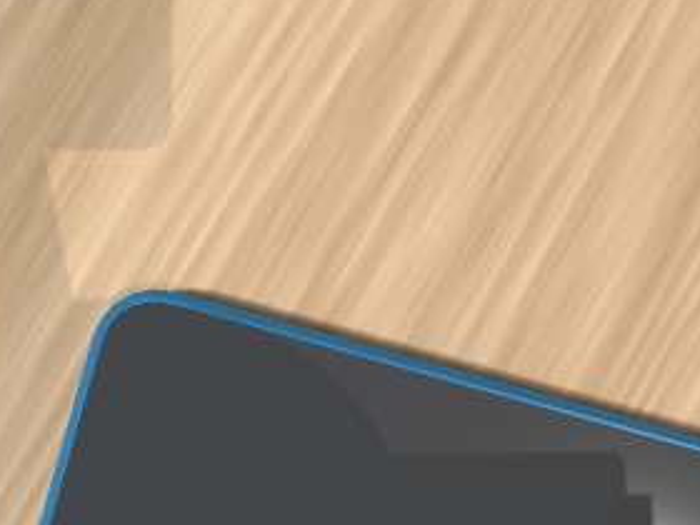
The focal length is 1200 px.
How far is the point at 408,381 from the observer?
0.624ft

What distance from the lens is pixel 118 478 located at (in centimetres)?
18.9

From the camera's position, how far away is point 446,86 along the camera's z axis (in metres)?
0.202

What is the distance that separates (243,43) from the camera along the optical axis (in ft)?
0.667

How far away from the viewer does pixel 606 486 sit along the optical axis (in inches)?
7.41

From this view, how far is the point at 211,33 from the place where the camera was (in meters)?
0.204

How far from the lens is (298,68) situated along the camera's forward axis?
0.203m
